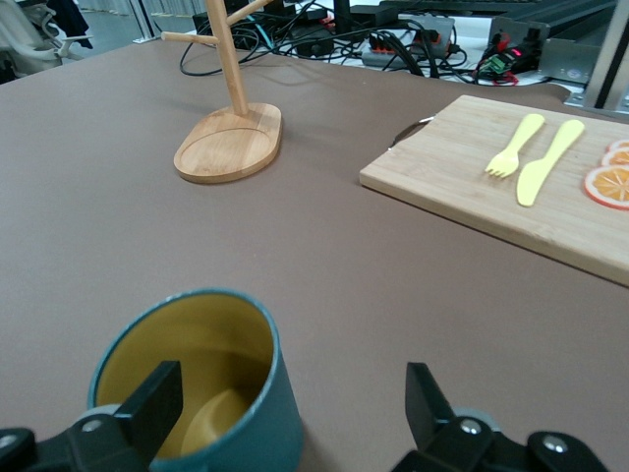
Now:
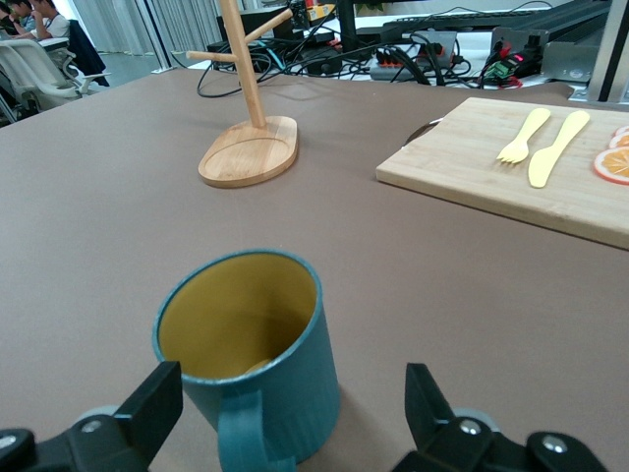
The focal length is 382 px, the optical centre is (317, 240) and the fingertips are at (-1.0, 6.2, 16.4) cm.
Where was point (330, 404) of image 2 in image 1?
[290, 452]
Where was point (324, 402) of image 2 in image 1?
[285, 450]
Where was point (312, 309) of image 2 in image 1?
[270, 355]
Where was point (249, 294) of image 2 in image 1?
[208, 329]
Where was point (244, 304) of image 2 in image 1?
[203, 339]
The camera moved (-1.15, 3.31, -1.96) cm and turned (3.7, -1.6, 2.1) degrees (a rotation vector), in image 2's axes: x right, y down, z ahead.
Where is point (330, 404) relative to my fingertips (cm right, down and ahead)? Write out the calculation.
In image 1: (290, 452)
Lens distortion: small
Corrected for the turn = (290, 452) rotated by (-3.7, 1.6, -2.1) degrees = (308, 486)
Disparity in y = 486 - 404 = 82 px
Pixels from centre = 486 - 240 = 246 px
Depth = (focal length * move down - pixels from centre * move ahead) / disparity = (382 * 3.31 - 246 * (-1.96)) / 82 = (1264.42 - (-482.16)) / 82 = 1746.58 / 82 = 21.3 cm
Right of the camera = (x - centre x) * depth / focal length = (330 - 317) * 21.3 / 382 = 0.7 cm
Down from the camera = (y - centre y) * depth / focal length = (404 - 240) * 21.3 / 382 = 9.1 cm
Offset = (right, down, depth) - fingertips = (0.7, 9.1, 21.3) - (-1.0, 6.2, 16.4) = (1.7, 2.9, 4.9) cm
Between the fingers? no
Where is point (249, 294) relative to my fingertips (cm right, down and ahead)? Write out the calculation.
In image 1: (208, 329)
Lens distortion: small
Corrected for the turn = (208, 329) rotated by (-3.7, 1.6, -2.1) degrees = (221, 358)
Disparity in y = 358 - 294 = 64 px
Pixels from centre = 358 - 240 = 118 px
Depth = (focal length * move down - pixels from centre * move ahead) / disparity = (382 * 3.31 - 118 * (-1.96)) / 64 = (1264.42 - (-231.28)) / 64 = 1495.7 / 64 = 23.4 cm
Right of the camera = (x - centre x) * depth / focal length = (249 - 317) * 23.4 / 382 = -4.2 cm
Down from the camera = (y - centre y) * depth / focal length = (294 - 240) * 23.4 / 382 = 3.3 cm
Offset = (right, down, depth) - fingertips = (-4.2, 3.3, 23.4) - (-1.0, 6.2, 16.4) = (-3.2, -2.9, 7.0) cm
Between the fingers? no
